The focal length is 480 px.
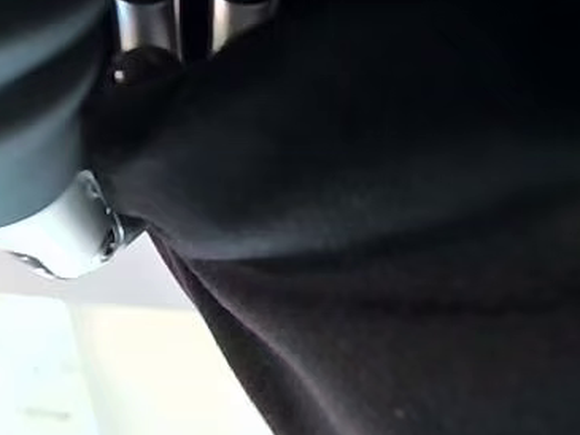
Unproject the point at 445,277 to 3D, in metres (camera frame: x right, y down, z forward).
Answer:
(0.019, 0.008, 0.065)

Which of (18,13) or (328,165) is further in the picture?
(328,165)

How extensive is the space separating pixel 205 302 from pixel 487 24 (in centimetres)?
6.1

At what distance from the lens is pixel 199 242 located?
72 millimetres

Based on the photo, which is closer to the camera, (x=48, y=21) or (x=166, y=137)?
(x=48, y=21)

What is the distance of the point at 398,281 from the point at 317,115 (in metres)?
0.024

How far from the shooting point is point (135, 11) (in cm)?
8.3

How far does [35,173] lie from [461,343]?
6.0 cm

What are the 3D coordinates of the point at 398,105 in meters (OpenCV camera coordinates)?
(0.013, -0.014, 0.065)

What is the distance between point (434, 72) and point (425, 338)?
3.4cm

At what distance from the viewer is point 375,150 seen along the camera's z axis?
6.4 cm

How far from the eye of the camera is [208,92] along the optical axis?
0.223 feet

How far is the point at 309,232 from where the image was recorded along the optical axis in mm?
66

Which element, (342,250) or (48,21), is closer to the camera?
(48,21)

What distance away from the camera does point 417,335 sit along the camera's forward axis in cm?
6.5

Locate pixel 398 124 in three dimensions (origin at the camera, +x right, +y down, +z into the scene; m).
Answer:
(0.013, -0.012, 0.064)

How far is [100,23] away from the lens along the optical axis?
56 mm

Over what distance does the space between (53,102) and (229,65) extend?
0.026 metres

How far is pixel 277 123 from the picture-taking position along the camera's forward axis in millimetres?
66

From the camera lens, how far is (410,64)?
66 millimetres
